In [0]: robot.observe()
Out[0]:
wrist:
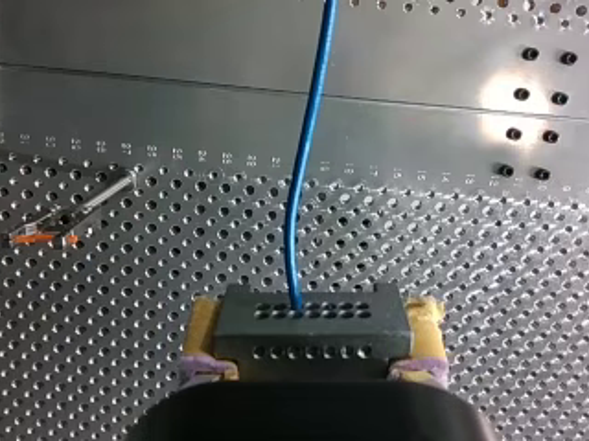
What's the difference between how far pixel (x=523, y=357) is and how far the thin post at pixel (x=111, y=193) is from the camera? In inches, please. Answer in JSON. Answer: {"result_in": 3.5}
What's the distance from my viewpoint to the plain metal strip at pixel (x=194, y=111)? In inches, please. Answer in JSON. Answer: {"result_in": 17.4}
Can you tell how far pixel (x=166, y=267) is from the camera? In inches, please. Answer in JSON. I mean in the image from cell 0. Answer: {"result_in": 18.8}
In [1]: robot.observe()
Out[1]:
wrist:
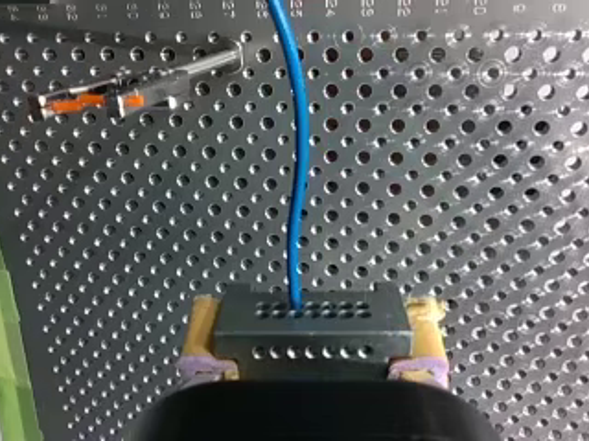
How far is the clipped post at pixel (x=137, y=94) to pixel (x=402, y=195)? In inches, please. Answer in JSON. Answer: {"result_in": 7.8}
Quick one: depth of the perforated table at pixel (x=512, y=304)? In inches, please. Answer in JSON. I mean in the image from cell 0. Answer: {"result_in": 19.1}
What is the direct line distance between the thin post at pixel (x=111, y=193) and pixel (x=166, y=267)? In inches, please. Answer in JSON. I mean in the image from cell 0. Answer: {"result_in": 3.7}
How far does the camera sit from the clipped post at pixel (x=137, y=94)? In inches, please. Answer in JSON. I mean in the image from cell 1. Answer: {"result_in": 7.5}
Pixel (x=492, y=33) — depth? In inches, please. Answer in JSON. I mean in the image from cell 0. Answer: {"result_in": 16.6}
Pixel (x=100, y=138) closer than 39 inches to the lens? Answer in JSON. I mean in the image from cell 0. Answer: {"result": true}
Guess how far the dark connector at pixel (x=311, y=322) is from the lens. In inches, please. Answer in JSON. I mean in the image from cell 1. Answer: {"result_in": 4.4}
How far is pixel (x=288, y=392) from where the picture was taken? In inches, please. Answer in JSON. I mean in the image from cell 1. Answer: {"result_in": 3.1}
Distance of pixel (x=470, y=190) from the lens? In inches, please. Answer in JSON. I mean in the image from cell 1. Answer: {"result_in": 13.2}
